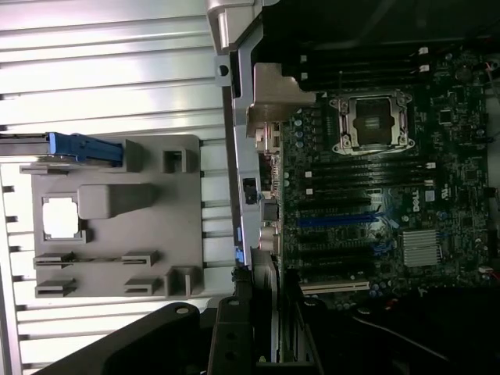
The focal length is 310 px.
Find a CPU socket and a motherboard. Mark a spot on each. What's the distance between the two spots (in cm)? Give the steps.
CPU socket: at (372, 117), depth ≈ 37.4 cm
Motherboard: at (383, 167), depth ≈ 37.8 cm
Difference in the image plane ≈ 6.3 cm
Depth difference = 37.8 − 37.4 = 0.4 cm
Distance = √(difference in the image plane² + depth difference²) = √(6.3² + 0.4²) = 6.3 cm
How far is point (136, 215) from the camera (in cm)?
39.6
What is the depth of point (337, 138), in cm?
37.6
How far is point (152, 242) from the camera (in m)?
0.397
